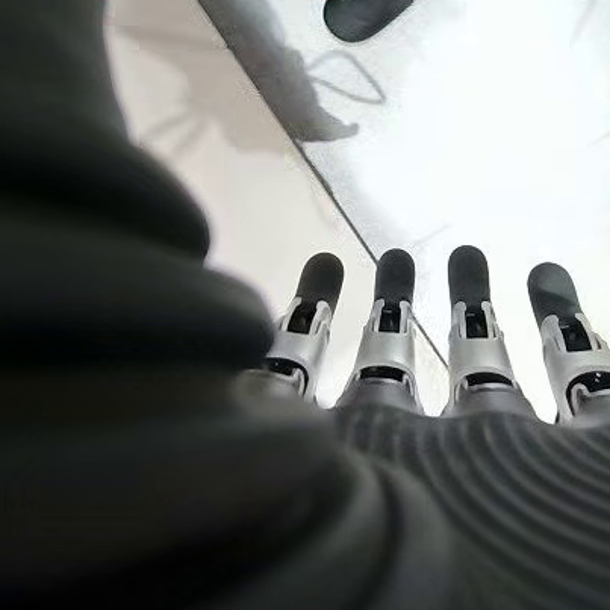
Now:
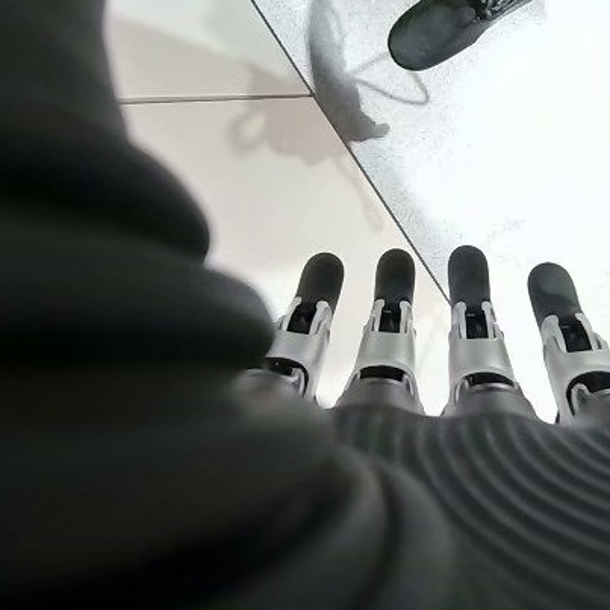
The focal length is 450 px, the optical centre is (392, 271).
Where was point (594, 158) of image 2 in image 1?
[523, 127]
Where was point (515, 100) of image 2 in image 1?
[444, 65]
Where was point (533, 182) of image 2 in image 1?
[465, 151]
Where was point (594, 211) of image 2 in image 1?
[524, 181]
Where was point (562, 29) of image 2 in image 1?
out of view
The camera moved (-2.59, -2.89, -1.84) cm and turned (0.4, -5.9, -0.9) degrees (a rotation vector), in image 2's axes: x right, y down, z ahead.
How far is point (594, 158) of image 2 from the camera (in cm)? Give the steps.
In image 1: (523, 127)
Lens distortion: small
Without the rotation = (523, 127) rotated by (-0.4, 5.9, 0.9) degrees = (577, 128)
Parallax in y = 128 - 158 = -30 px
Pixels from centre = 128 - 271 = -143 px
Depth = (focal length * move down - pixels from centre * move ahead) / parallax = (450 * (-2.89) - (-143) * (-1.84)) / (-30) = (-1300.5 - 263.12) / (-30) = -1563.62 / (-30) = 52.1 cm
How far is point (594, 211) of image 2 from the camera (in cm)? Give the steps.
In image 1: (524, 181)
Lens distortion: small
Without the rotation = (524, 181) rotated by (-0.4, 5.9, 0.9) degrees = (577, 184)
Parallax in y = 184 - 211 = -27 px
Pixels from centre = 184 - 271 = -87 px
Depth = (focal length * move down - pixels from centre * move ahead) / parallax = (450 * (-2.89) - (-87) * (-1.84)) / (-27) = (-1300.5 - 160.08) / (-27) = -1460.58 / (-27) = 54.1 cm
